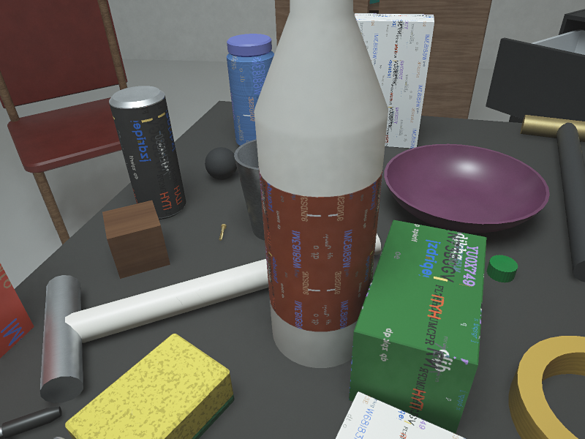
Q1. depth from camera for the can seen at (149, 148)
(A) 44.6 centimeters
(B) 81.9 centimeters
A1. (A) 44.6 centimeters

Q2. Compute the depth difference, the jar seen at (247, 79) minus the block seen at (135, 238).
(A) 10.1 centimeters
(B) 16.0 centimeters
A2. (B) 16.0 centimeters

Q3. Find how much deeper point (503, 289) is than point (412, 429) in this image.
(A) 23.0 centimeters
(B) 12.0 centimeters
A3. (B) 12.0 centimeters

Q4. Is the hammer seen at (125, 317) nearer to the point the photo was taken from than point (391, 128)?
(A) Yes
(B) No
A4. (A) Yes

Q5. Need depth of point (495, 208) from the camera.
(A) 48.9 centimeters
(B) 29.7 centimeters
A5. (A) 48.9 centimeters

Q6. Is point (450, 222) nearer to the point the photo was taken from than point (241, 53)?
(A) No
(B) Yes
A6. (B) Yes

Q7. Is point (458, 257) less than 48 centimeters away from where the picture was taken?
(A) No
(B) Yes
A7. (B) Yes

